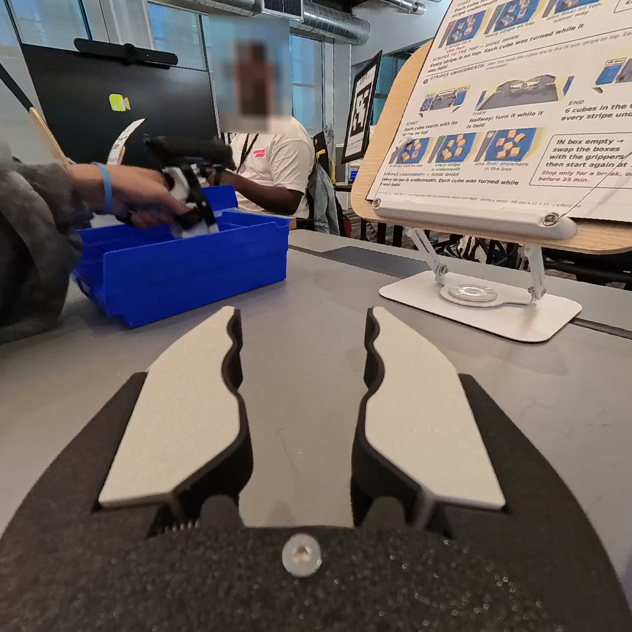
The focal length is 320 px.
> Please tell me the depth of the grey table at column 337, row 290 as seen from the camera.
519 mm.
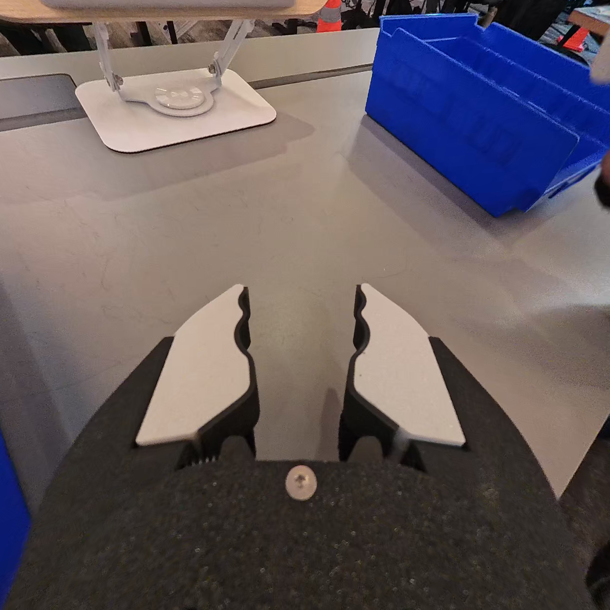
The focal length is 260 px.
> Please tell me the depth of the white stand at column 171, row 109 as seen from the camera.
331 mm.
